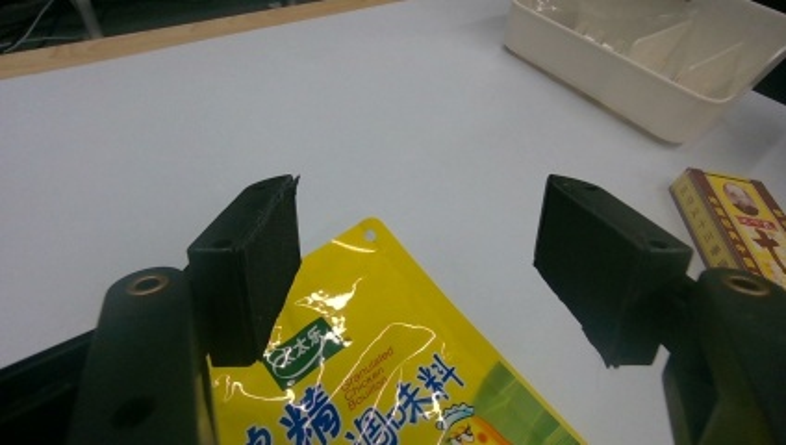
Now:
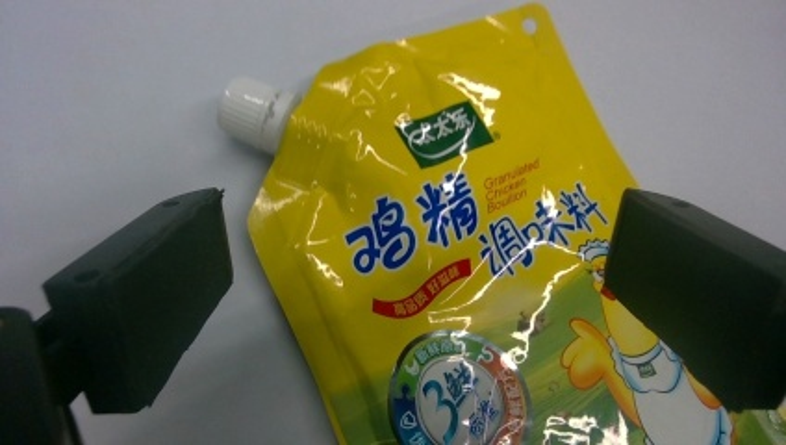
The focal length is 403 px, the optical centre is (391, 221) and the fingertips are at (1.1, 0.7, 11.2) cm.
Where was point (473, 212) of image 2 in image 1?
[334, 415]
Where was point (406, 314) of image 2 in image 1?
out of view
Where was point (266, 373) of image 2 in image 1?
out of view
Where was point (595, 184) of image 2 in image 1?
[451, 350]
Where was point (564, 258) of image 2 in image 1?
[426, 433]
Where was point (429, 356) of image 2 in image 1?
out of view
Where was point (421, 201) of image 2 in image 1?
[284, 421]
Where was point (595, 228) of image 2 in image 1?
[453, 394]
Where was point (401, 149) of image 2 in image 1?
[265, 377]
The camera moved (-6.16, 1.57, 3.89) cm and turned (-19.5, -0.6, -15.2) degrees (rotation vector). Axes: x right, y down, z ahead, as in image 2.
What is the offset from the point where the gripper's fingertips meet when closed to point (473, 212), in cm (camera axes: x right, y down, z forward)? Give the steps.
Same point in image 1: (334, 415)
Lens distortion: small
With the camera's turn undone = (334, 415) rotated by (19.5, 0.6, 15.2) degrees = (316, 247)
Parallax in x = 316 - 473 = -157 px
Pixels from centre = 316 - 391 = -75 px
Depth = (focal length * move right - pixels from centre * move ahead) / parallax = (403 * (-6.16) - (-75) * 3.89) / (-157) = (-2482.48 - (-291.75)) / (-157) = -2190.73 / (-157) = 14.0 cm
Right of the camera = (x - centre x) * depth / focal length = (473 - 391) * 14.0 / 403 = 2.8 cm
Down from the camera = (y - centre y) * depth / focal length = (212 - 221) * 14.0 / 403 = -0.3 cm
Offset = (right, down, depth) - fingertips = (2.8, -0.3, 14.0) - (1.1, 0.7, 11.2) = (1.7, -1.0, 2.8) cm
Would the fingertips close on that exact spot? no
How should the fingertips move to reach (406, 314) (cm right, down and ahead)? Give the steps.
Same point in image 1: out of view, so can't triangulate
Depth: about 12.4 cm
Right of the camera = (x - centre x) * depth / focal length = (406 - 391) * 12.4 / 403 = 0.5 cm
Down from the camera = (y - centre y) * depth / focal length = (314 - 221) * 12.4 / 403 = 2.9 cm
Offset = (right, down, depth) - fingertips = (0.5, 2.9, 12.4) - (1.1, 0.7, 11.2) = (-0.6, 2.2, 1.2) cm
Would the fingertips close on that exact spot? no
